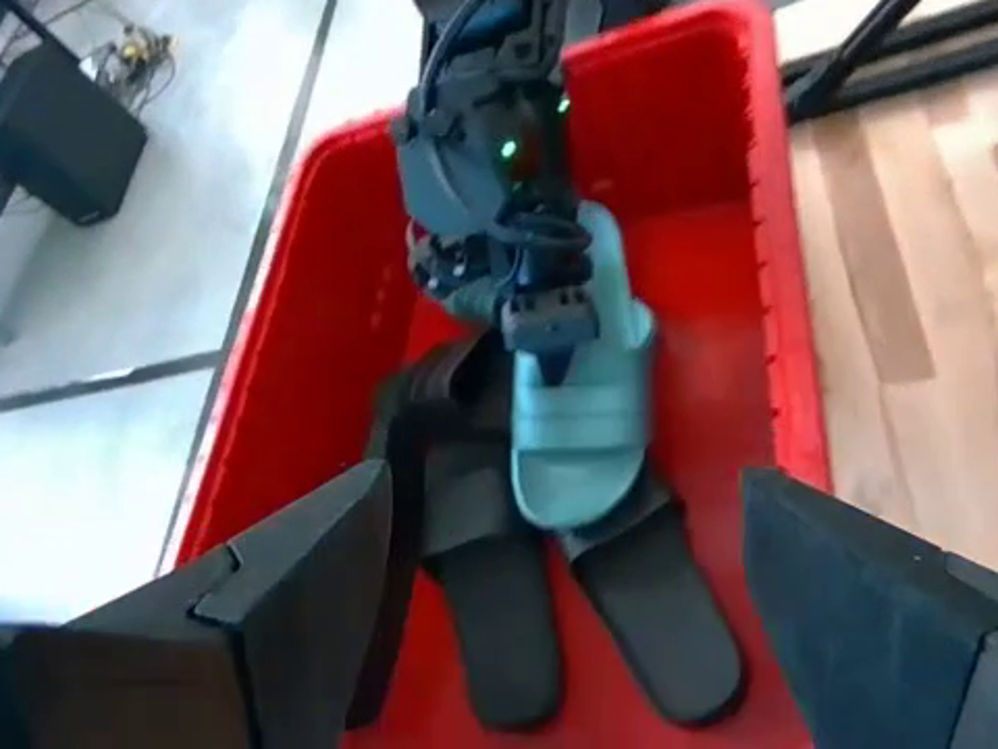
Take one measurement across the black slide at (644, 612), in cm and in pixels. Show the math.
Actual size ≈ 7.6 cm
Opposite edges: (611, 632), (703, 579)
Size in pixels = sqrt((703 - 611)^2 + (632 - 579)^2) = 106 px
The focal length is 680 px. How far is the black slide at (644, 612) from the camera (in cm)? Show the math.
Distance = focal length * actual size / size in pixels = 680 * 7.6 / 106 = 48.8 cm
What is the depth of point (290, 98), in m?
2.945
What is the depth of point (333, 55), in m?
2.965
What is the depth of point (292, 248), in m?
0.577
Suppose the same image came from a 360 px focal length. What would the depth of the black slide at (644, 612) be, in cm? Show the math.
Distance = focal length * actual size / size in pixels = 360 * 7.6 / 106 = 25.8 cm
